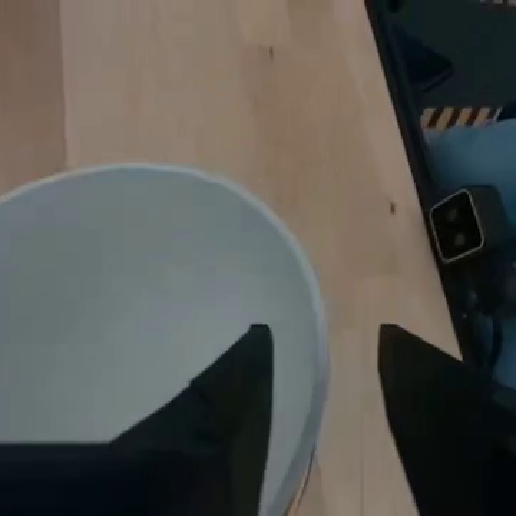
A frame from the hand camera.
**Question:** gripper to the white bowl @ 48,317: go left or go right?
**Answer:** Left

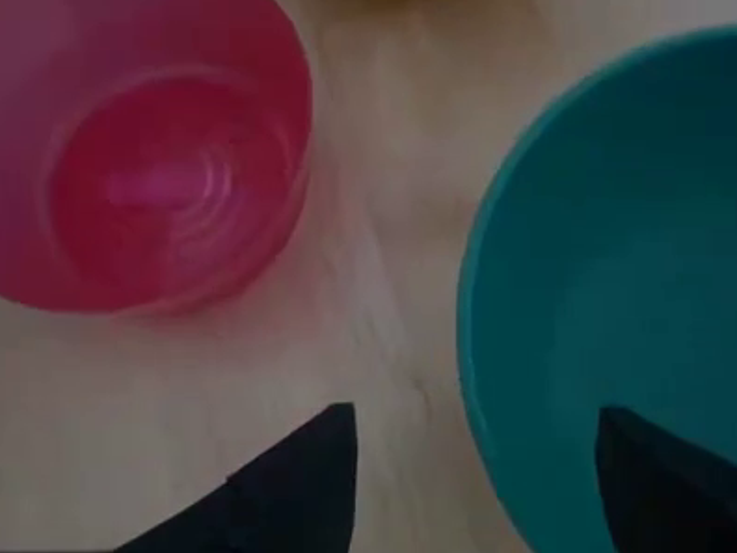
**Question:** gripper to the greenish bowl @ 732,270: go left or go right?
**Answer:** Right

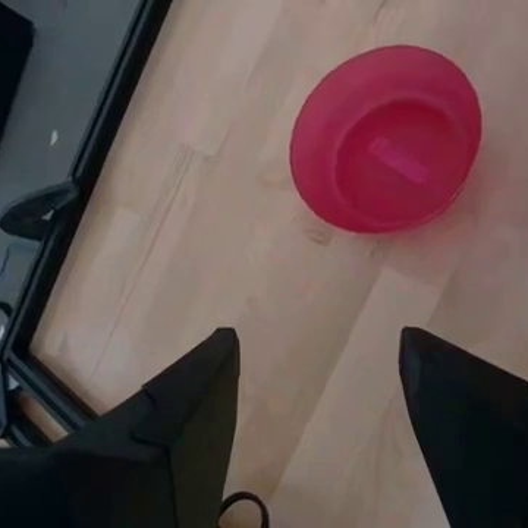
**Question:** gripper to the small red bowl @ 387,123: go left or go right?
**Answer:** Right

